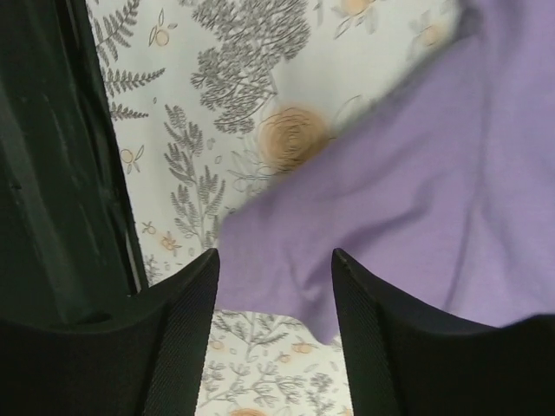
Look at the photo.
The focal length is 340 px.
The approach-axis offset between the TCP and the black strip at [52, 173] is 78 mm.
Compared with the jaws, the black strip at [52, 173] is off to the left.
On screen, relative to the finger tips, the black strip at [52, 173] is higher.
